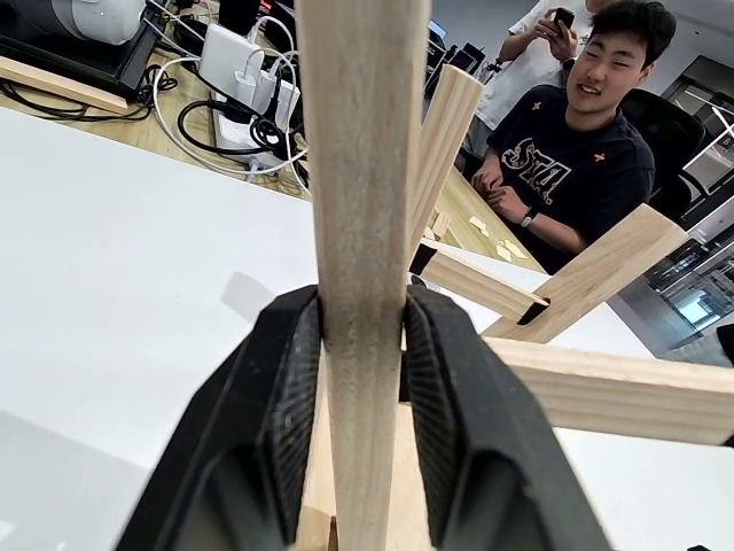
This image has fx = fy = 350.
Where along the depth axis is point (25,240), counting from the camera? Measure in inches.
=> 9.7
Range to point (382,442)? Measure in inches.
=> 4.6
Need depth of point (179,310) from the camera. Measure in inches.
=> 10.6
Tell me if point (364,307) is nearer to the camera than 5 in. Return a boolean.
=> True
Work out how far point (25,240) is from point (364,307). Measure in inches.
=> 11.5
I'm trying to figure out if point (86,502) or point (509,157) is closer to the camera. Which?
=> point (86,502)
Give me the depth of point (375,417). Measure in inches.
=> 4.3
